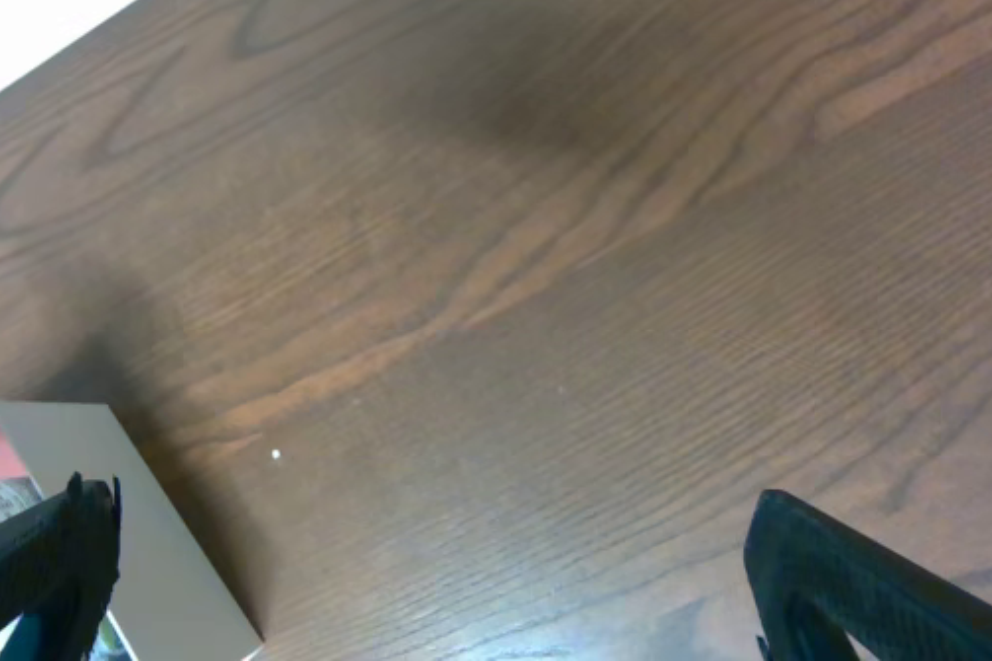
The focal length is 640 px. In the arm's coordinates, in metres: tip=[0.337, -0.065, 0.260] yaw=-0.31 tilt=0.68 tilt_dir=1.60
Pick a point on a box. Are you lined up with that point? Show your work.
Box: at (174, 614)
Where the gripper would land, going straight down: (562, 465)
Offset right in the image: about -0.201 m
Offset up in the image: about -0.079 m
Image right, in the arm's axes = (cos(yaw), sin(yaw)) = (cos(-0.31), sin(-0.31)) = (0.952, -0.305)
Image up, in the arm's axes = (-sin(yaw), cos(yaw)) = (0.305, 0.952)
Move = offset right * image right + offset up * image up = -0.201 * (0.952, -0.305) + (-0.079) * (0.305, 0.952) = (-0.215, -0.014) m
Target = tip + move = (0.337, -0.065) + (-0.215, -0.014) = (0.122, -0.079) m
Length of the move = sqrt((-0.215)^2 + (-0.014)^2) = 0.215 m
Lined up (within 0.02 m)? 0.215 >= 0.02, so no
